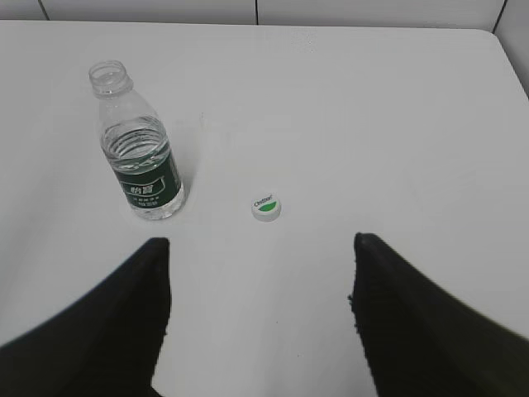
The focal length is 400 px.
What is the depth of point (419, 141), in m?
0.496
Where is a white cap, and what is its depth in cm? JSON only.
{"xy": [267, 204], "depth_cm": 42.2}
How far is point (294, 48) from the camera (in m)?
0.639
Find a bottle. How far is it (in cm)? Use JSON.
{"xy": [133, 136], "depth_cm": 35.9}
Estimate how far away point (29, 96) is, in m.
0.579
